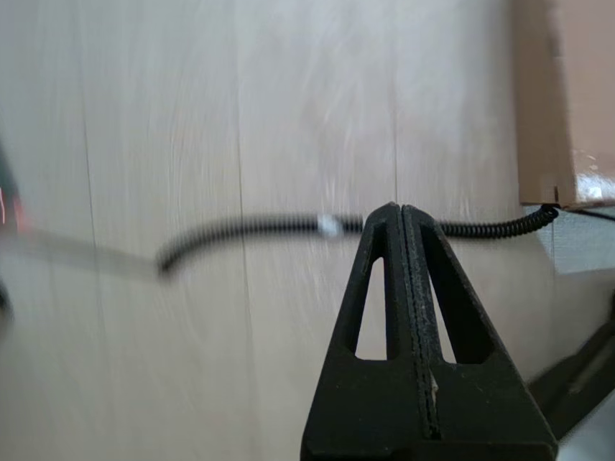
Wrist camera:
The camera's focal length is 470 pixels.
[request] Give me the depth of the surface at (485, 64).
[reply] ~59.9 centimeters
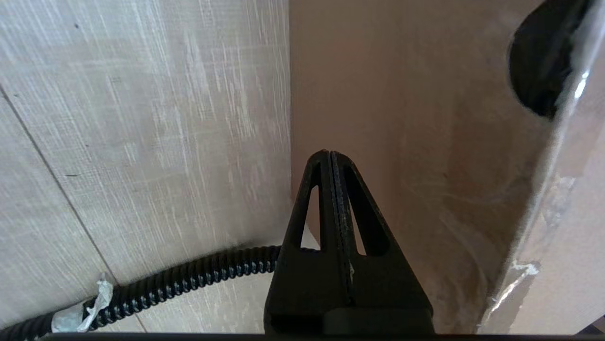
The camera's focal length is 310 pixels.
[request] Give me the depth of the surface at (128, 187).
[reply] ~21.9 centimeters
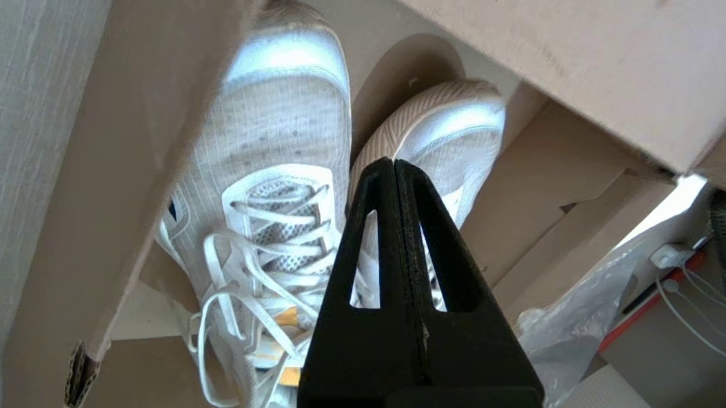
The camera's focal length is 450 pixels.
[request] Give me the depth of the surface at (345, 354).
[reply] ~7.6 centimeters
